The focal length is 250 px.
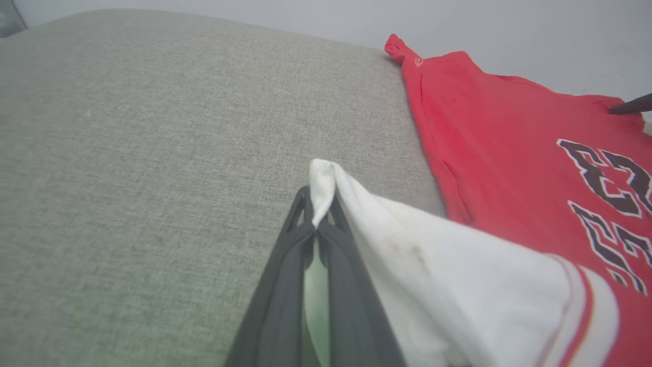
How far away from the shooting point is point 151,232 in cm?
11.1

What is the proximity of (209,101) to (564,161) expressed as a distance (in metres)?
0.28

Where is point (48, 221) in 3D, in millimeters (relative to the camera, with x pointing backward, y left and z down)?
(-106, 125, 21)

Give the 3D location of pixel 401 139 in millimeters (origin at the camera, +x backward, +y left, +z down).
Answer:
(-179, -56, -26)

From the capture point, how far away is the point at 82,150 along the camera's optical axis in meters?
0.13

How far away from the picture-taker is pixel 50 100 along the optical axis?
0.16 meters

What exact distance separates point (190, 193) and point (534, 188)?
0.22 meters

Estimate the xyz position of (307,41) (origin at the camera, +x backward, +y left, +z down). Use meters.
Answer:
(-0.287, 0.018, -0.156)

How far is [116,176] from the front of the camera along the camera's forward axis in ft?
0.41

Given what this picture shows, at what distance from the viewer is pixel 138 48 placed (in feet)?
0.71

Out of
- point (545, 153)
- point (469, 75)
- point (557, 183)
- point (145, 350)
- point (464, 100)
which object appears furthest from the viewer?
point (469, 75)

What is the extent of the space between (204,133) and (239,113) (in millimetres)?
29

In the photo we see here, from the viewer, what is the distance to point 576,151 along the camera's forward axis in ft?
0.68

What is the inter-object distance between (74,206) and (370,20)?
505 millimetres

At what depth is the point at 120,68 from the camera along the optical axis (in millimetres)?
190

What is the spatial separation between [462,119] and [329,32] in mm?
370

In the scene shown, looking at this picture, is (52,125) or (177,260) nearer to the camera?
(177,260)

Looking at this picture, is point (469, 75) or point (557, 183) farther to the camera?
point (469, 75)

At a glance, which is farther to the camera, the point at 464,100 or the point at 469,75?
the point at 469,75

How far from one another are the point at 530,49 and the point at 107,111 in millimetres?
666

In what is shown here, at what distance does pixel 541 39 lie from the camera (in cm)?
45.4

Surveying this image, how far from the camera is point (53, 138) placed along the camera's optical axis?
0.445 feet

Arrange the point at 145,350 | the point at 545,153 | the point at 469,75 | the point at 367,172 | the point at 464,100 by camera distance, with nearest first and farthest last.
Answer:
1. the point at 145,350
2. the point at 367,172
3. the point at 545,153
4. the point at 464,100
5. the point at 469,75
